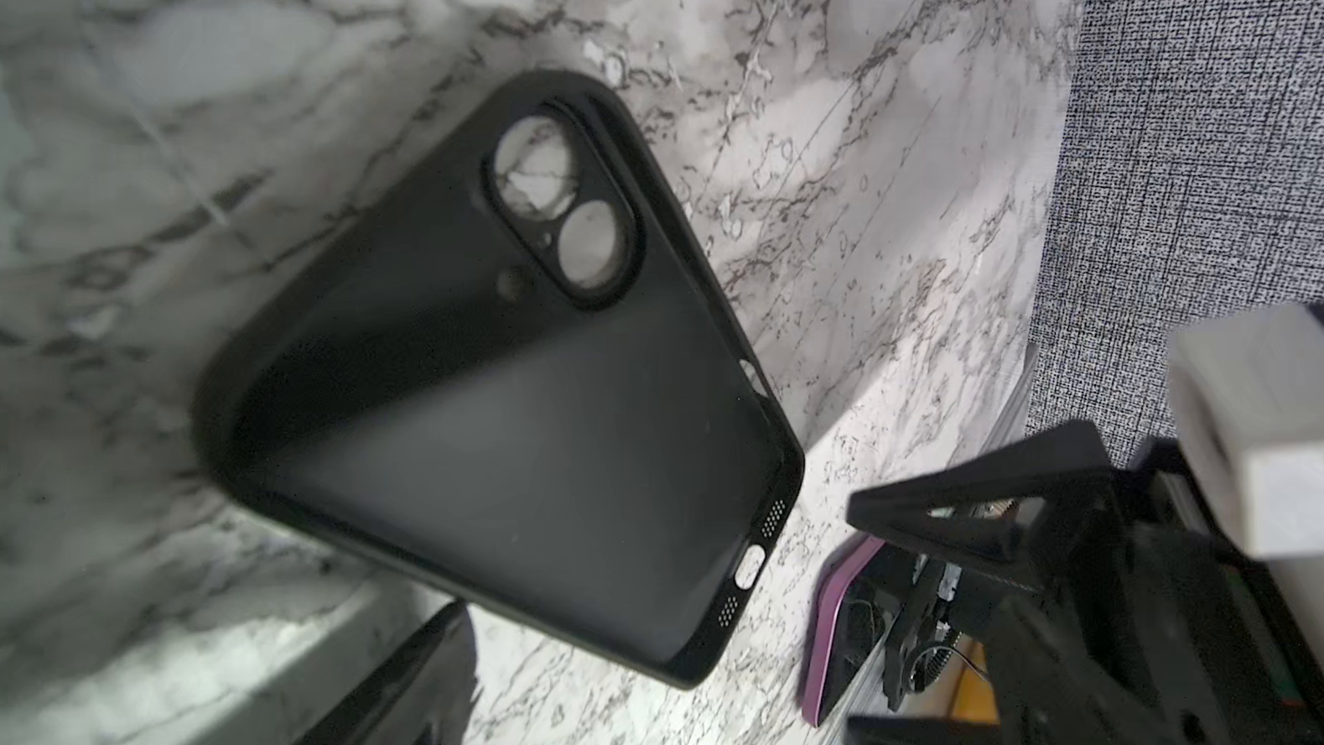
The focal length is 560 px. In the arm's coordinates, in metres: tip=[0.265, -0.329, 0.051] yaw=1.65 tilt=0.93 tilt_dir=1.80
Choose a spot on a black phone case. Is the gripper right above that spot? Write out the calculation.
Black phone case: pixel (541, 440)
Spot straight below the gripper: (563, 529)
Gap right in the picture ≈ -0.003 m
Gap up in the picture ≈ 0.021 m
Picture right, in the arm's axes = (cos(yaw), sin(yaw)) = (cos(1.65), sin(1.65)) = (-0.079, 0.997)
Picture up, in the arm's axes = (-sin(yaw), cos(yaw)) = (-0.997, -0.079)
Move = gap right × picture right + gap up × picture up = -0.003 × (-0.079, 0.997) + 0.021 × (-0.997, -0.079) = (-0.021, -0.005) m
Target = tip + move = (0.265, -0.329) + (-0.021, -0.005) = (0.244, -0.334) m
Length of the move = √((-0.021)² + (-0.005)²) = 0.022 m
Lined up (within 0.02 m)? 0.022 ≥ 0.02, so no
